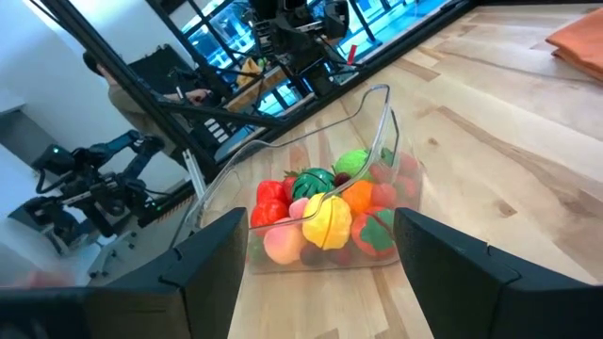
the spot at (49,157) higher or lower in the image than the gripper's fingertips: Higher
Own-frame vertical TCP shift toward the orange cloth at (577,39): Up
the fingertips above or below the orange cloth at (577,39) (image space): Below
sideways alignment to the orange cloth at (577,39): Right: 291 mm
